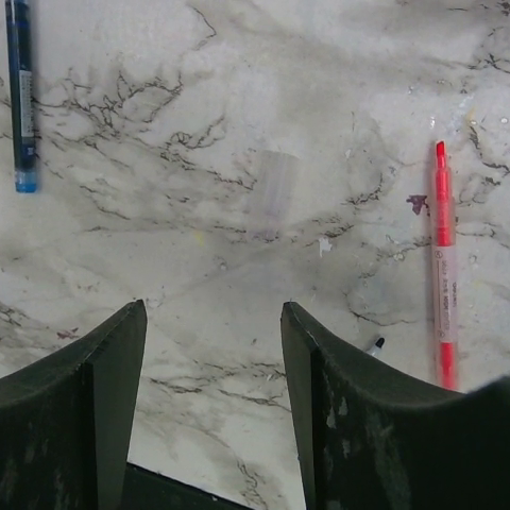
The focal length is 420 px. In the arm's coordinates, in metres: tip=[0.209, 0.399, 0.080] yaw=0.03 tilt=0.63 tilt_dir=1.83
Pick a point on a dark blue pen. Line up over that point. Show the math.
Dark blue pen: pixel (23, 87)
Spot straight below the gripper: (239, 263)
Gap right in the image: about -0.098 m
Gap up in the image: about 0.086 m
Image right, in the arm's axes = (cos(yaw), sin(yaw)) = (cos(0.03), sin(0.03)) = (1.000, 0.030)
Image up, in the arm's axes = (-sin(yaw), cos(yaw)) = (-0.030, 1.000)
Move = gap right * image right + gap up * image up = -0.098 * (1.000, 0.030) + 0.086 * (-0.030, 1.000) = (-0.101, 0.083) m
Goal = tip + move = (0.209, 0.399) + (-0.101, 0.083) = (0.108, 0.482) m
Distance to move = sqrt((-0.101)^2 + 0.083^2) = 0.131 m
Lined up before the move (within 0.02 m)? 0.131 >= 0.02, so no
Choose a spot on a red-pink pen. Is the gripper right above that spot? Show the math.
Red-pink pen: pixel (443, 204)
Spot straight below the gripper: (239, 263)
Gap right in the image: about 0.092 m
Gap up in the image: about 0.030 m
Image right, in the arm's axes = (cos(yaw), sin(yaw)) = (cos(0.03), sin(0.03)) = (1.000, 0.030)
Image up, in the arm's axes = (-sin(yaw), cos(yaw)) = (-0.030, 1.000)
Move = gap right * image right + gap up * image up = 0.092 * (1.000, 0.030) + 0.030 * (-0.030, 1.000) = (0.091, 0.033) m
Goal = tip + move = (0.209, 0.399) + (0.091, 0.033) = (0.300, 0.432) m
Distance to move = sqrt(0.091^2 + 0.033^2) = 0.097 m
Lined up (within 0.02 m)? 0.097 >= 0.02, so no
